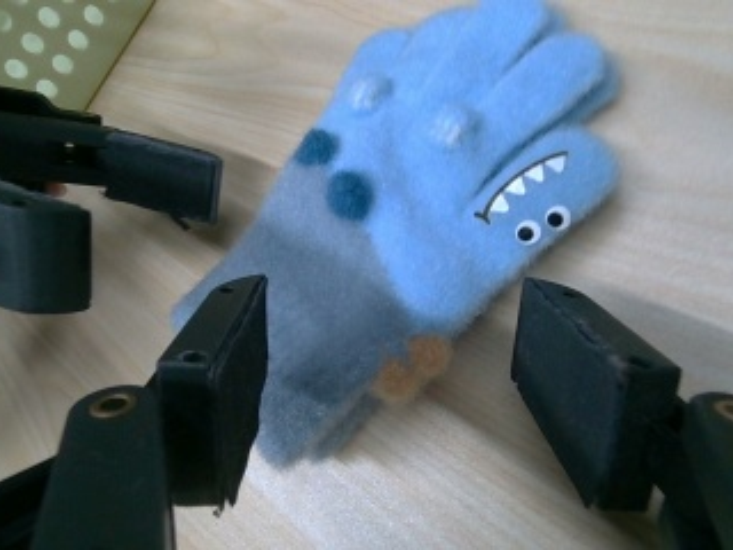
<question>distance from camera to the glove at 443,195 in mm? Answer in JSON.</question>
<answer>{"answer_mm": 131}</answer>
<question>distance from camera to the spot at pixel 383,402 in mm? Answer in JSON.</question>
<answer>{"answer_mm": 131}</answer>
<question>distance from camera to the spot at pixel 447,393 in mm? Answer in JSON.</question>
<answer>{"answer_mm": 125}</answer>
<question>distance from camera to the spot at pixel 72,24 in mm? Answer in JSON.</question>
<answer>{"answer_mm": 241}</answer>
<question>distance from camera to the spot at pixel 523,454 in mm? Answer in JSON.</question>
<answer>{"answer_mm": 112}</answer>
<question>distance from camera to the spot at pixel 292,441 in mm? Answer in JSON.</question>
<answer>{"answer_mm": 124}</answer>
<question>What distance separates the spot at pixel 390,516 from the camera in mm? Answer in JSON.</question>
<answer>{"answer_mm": 121}</answer>
